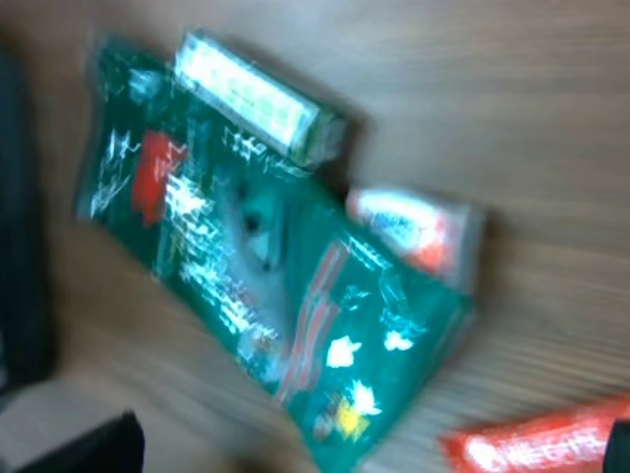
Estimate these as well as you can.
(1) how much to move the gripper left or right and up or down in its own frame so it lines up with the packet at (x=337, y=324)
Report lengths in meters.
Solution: 0.018 metres left / 0.051 metres down.
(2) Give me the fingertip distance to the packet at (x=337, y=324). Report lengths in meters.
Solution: 0.136 metres.
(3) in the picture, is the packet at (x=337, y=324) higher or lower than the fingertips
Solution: Higher.
